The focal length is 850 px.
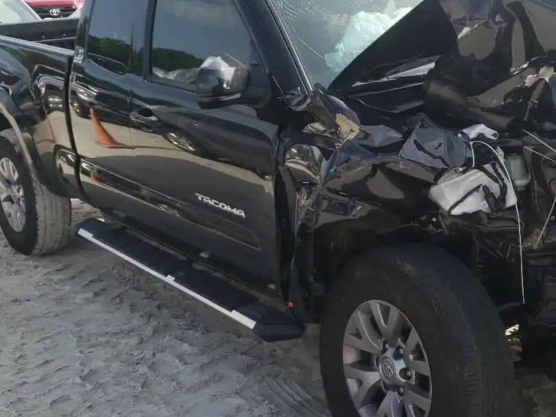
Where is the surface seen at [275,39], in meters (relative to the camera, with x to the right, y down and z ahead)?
(-0.01, -0.73, 3.71)

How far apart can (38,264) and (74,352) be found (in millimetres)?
1643

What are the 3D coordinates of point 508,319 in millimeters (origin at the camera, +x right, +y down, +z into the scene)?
(818, 398, 2976)

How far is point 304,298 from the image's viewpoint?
3.62 m

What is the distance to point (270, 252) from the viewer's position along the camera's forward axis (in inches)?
148

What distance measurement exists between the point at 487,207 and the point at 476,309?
352 millimetres

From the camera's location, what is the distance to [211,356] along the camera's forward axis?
4573mm

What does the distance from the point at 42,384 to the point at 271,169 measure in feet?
5.78

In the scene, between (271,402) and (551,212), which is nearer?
(551,212)

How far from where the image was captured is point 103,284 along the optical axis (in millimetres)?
5778

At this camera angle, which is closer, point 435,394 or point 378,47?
point 435,394

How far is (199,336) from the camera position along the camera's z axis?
191 inches

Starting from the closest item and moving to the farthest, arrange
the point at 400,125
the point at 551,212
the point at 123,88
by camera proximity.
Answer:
the point at 551,212 < the point at 400,125 < the point at 123,88

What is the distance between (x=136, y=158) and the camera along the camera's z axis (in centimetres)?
470

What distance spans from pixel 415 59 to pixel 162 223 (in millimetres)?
1802

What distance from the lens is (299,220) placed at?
3.43 m

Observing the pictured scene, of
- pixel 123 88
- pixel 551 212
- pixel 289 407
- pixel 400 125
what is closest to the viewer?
pixel 551 212

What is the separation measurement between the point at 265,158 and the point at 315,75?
413 mm

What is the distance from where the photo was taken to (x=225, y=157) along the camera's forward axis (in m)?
3.91

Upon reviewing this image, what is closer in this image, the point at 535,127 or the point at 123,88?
the point at 535,127

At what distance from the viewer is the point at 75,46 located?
533 cm

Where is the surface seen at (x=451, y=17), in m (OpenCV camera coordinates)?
(0.66, -0.73, 3.20)

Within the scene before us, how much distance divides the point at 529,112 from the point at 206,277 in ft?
6.65
